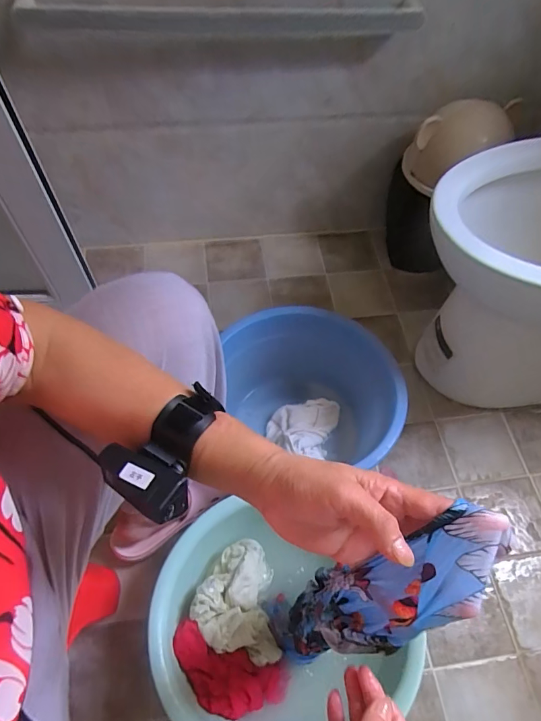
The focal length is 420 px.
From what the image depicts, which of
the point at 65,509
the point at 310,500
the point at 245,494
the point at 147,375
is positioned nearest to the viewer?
the point at 310,500

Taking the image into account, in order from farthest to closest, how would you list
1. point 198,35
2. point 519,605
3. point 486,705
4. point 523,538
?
point 198,35 > point 523,538 > point 519,605 > point 486,705

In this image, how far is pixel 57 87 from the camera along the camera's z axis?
36.06 inches

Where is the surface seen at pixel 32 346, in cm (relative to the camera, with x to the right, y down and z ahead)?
(-16.9, -0.5, 31.7)

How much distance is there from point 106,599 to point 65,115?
917 millimetres

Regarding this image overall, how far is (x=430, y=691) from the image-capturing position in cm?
58.9

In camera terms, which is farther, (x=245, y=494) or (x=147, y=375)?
(x=147, y=375)

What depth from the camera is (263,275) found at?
1.161 m

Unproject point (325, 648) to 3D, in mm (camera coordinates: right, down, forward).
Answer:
(82, 431, 560)

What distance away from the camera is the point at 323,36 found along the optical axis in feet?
2.996

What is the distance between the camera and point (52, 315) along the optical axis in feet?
1.138

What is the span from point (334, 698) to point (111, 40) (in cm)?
103.3

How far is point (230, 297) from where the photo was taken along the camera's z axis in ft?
3.680

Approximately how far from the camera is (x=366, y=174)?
1.163m

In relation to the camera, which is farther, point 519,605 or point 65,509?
point 519,605

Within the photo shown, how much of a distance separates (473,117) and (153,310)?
33.76 inches

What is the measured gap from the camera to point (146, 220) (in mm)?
1189

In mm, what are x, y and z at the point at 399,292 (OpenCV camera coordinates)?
(329, -155, 1110)

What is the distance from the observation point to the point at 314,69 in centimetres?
97.3

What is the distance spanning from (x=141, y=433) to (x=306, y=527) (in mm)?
140

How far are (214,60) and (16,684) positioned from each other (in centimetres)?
99.9

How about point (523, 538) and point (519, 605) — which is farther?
point (523, 538)

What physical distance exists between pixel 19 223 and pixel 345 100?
72.0 centimetres
